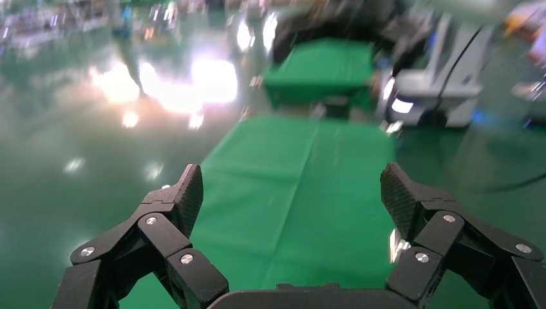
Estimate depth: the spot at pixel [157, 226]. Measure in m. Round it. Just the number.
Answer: 0.10
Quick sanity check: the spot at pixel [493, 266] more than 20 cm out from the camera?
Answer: No
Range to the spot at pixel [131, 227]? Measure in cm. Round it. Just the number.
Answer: 10
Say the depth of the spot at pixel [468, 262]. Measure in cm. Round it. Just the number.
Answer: 10
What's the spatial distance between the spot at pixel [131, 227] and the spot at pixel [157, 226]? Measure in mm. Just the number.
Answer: 11
